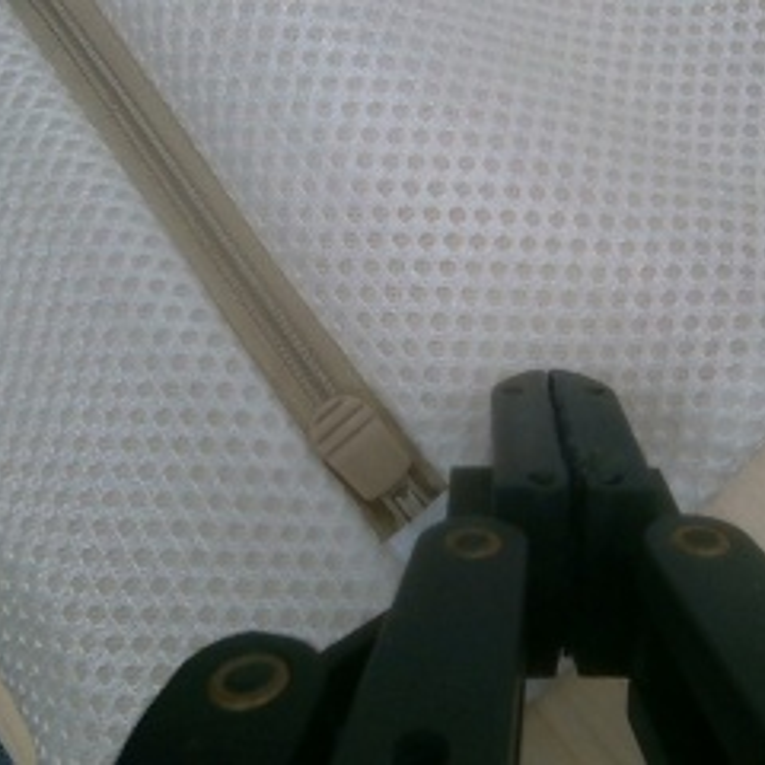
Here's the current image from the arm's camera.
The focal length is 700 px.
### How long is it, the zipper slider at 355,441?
It comes to about 1.6 centimeters.

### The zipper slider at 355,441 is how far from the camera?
The depth is 9.9 centimeters.

